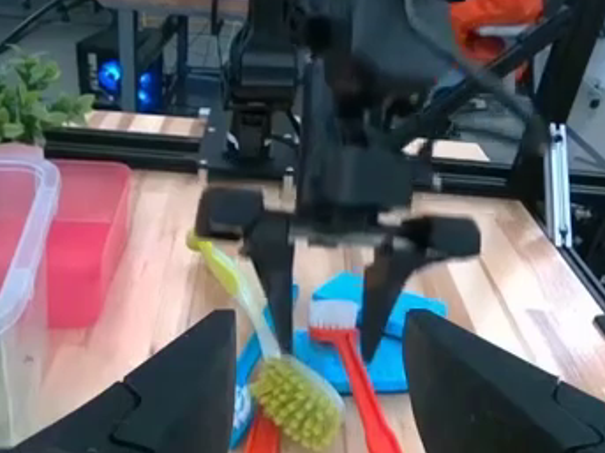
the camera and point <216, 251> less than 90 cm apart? yes
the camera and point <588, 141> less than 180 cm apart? no
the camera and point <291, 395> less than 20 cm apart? no
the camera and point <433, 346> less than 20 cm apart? yes
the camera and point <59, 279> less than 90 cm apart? yes
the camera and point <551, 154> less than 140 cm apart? yes
